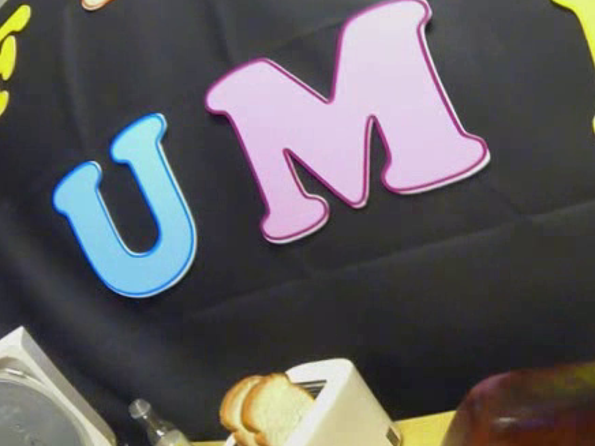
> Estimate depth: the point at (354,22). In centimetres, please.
about 55.3cm
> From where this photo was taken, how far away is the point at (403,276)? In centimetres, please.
about 60.8cm
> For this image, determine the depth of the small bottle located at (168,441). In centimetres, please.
about 61.8cm
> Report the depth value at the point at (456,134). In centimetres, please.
about 53.9cm
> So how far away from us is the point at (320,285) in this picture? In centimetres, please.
about 65.6cm
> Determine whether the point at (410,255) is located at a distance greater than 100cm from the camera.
no
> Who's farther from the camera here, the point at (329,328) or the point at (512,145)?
the point at (329,328)
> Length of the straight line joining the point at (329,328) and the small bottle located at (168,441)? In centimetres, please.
about 35.5cm
